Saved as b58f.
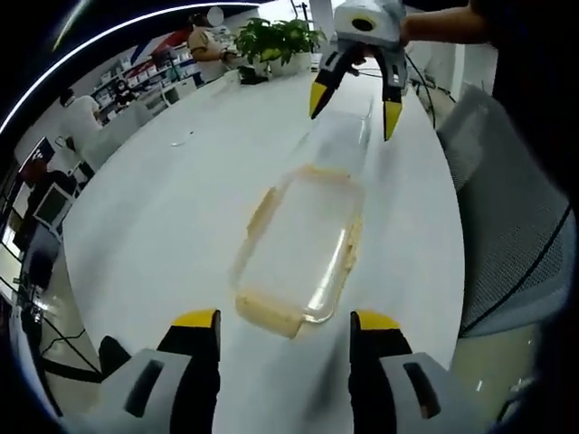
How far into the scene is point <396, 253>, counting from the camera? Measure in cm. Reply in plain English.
Point <396, 253> sits 17.8 cm from the camera.
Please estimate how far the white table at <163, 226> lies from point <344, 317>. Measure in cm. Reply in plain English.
Measured in 3D, the distance from the white table at <163, 226> to point <344, 317> is 26.8 cm.
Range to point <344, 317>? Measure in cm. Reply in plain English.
Looking through the camera, point <344, 317> is about 15.3 cm away.
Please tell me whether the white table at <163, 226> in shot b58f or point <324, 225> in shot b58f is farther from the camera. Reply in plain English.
Measured from the camera, the farther of the white table at <163, 226> in shot b58f and point <324, 225> in shot b58f is the white table at <163, 226> in shot b58f.
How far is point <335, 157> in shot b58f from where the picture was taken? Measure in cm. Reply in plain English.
Point <335, 157> in shot b58f sits 27.6 cm from the camera.
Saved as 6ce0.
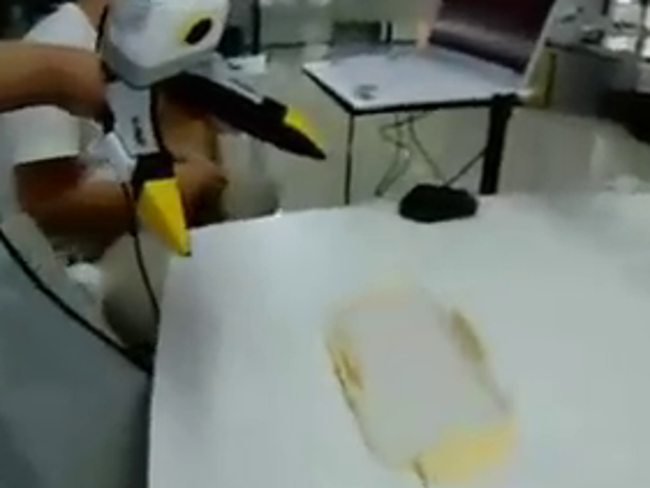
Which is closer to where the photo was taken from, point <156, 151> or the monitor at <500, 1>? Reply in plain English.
Of the two, point <156, 151> and the monitor at <500, 1>, the one nearest the camera is point <156, 151>.
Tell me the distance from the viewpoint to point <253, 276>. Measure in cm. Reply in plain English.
Along the camera's viewing axis, point <253, 276> is 49.8 cm out.
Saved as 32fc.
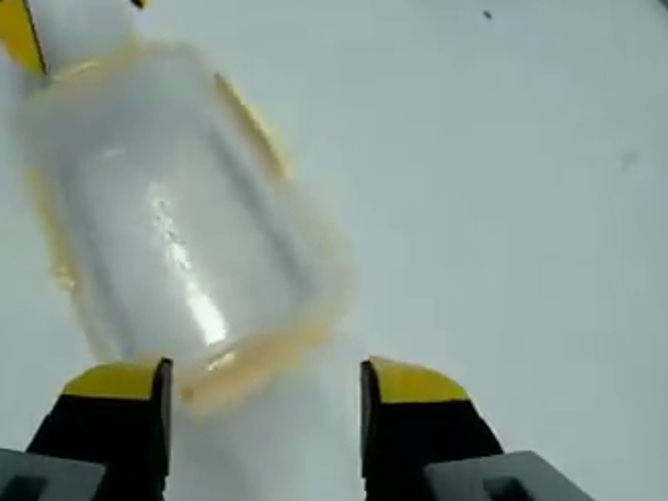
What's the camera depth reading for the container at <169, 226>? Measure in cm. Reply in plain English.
From the viewpoint of this photo, the container at <169, 226> is 23.8 cm away.
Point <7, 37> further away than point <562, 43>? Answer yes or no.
No
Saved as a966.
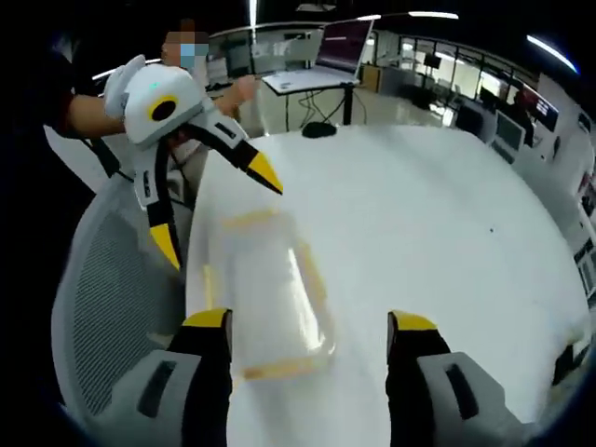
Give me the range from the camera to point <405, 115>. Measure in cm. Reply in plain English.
The camera is separated from point <405, 115> by 272.4 cm.
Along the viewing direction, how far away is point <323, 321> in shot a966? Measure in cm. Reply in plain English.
Seen from the camera, point <323, 321> in shot a966 lies at a depth of 21.7 cm.
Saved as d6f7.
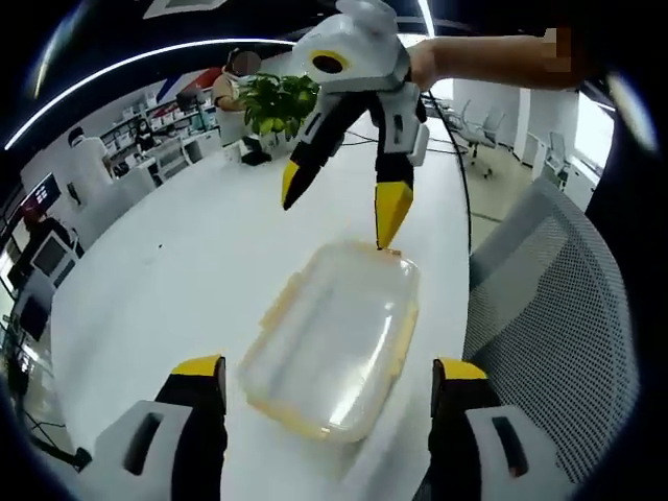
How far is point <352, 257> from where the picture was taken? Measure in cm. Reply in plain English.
Point <352, 257> is at a depth of 31.5 cm.
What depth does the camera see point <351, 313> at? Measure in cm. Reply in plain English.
By my estimate, point <351, 313> is 25.0 cm from the camera.
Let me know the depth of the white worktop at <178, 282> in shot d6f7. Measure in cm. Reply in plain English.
Looking through the camera, the white worktop at <178, 282> in shot d6f7 is about 30.9 cm away.
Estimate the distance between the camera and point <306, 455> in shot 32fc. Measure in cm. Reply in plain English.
The range from the camera to point <306, 455> in shot 32fc is 20.7 cm.
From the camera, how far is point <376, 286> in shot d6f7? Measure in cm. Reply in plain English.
The depth of point <376, 286> in shot d6f7 is 27.5 cm.
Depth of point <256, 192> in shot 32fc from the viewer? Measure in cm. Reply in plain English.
Along the camera's viewing axis, point <256, 192> in shot 32fc is 25.6 cm out.
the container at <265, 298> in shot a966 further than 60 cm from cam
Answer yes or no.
No
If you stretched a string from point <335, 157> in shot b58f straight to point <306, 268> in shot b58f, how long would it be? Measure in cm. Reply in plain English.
From point <335, 157> in shot b58f to point <306, 268> in shot b58f it is 17.9 cm.
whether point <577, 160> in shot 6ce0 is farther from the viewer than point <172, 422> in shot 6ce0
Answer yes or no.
Yes
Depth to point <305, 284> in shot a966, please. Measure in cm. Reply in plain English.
The z-distance from the camera to point <305, 284> in shot a966 is 25.0 cm.
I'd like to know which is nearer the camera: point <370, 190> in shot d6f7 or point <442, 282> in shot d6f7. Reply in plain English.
Of point <370, 190> in shot d6f7 and point <442, 282> in shot d6f7, the camera is closer to point <442, 282> in shot d6f7.
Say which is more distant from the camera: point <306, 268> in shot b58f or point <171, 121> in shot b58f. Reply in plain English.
Comparing point <171, 121> in shot b58f and point <306, 268> in shot b58f, the more distant object is point <171, 121> in shot b58f.
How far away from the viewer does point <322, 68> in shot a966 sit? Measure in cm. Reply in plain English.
Seen from the camera, point <322, 68> in shot a966 lies at a depth of 59.3 cm.
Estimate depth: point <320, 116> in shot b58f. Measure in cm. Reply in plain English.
From the lens, point <320, 116> in shot b58f is about 36.8 cm away.
